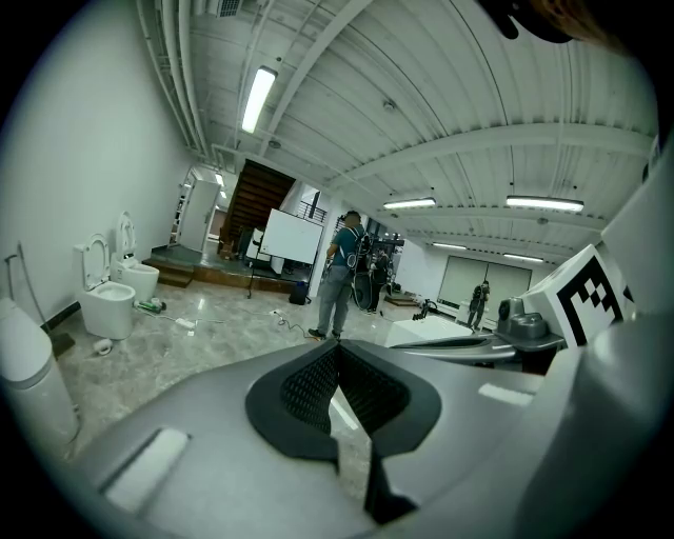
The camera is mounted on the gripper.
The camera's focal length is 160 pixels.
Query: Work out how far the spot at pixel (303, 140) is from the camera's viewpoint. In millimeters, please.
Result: About 2171 mm
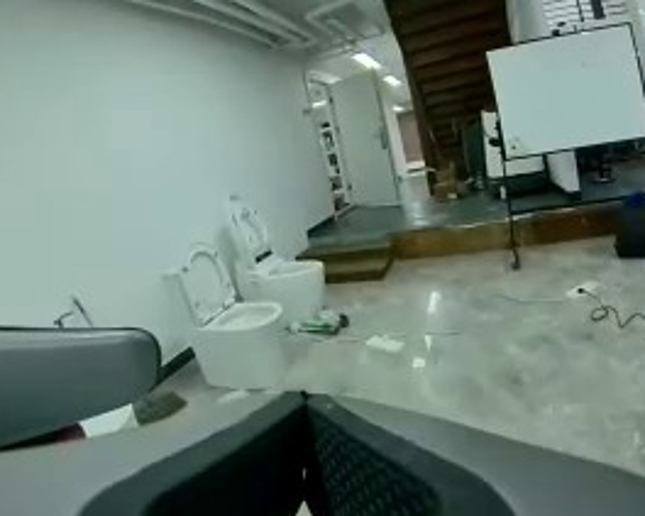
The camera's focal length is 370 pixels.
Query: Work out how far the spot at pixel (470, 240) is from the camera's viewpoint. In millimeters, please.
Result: About 3215 mm
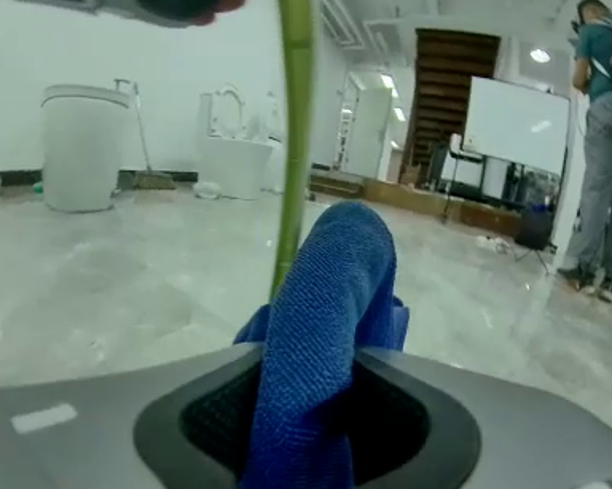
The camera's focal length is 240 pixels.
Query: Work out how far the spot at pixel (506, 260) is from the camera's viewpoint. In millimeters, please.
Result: About 1159 mm
